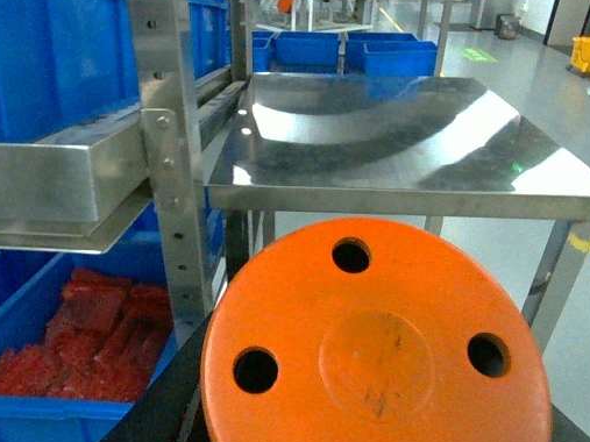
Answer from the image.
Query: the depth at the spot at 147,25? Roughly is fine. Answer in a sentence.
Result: It's about 443 mm away.
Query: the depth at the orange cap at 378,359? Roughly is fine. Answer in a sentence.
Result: It's about 66 mm away.
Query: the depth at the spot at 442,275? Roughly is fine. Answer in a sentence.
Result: It's about 69 mm away.
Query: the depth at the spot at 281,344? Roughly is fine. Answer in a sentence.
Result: It's about 66 mm away.
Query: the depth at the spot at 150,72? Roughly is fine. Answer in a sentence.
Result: It's about 466 mm away.
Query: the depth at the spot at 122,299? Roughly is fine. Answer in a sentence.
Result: It's about 973 mm away.
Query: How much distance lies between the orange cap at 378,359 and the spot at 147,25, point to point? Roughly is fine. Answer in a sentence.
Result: They're about 458 mm apart.
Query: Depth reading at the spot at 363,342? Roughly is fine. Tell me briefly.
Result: 66 mm, roughly.
